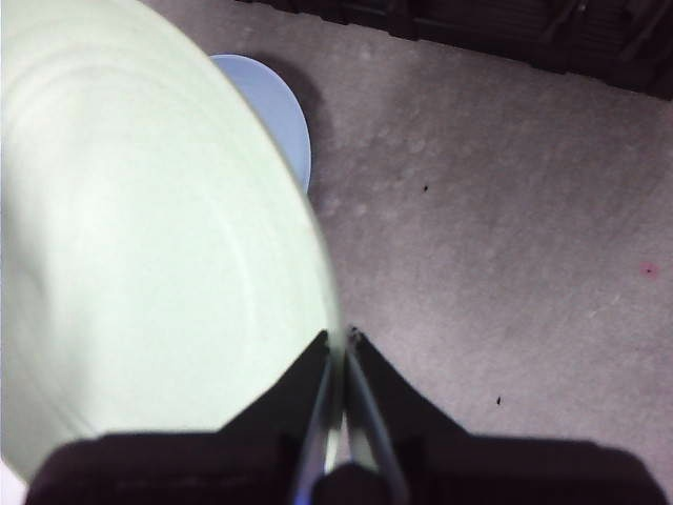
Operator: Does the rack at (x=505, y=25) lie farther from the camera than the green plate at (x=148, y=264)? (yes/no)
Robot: Yes
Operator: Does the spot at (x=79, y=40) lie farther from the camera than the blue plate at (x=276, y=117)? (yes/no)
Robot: No
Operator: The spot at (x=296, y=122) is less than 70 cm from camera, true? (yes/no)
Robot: Yes
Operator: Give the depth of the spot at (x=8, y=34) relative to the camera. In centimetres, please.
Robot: 15.6
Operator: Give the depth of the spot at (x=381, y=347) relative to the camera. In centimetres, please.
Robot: 38.3
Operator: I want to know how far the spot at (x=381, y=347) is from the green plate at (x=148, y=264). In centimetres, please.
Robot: 24.7
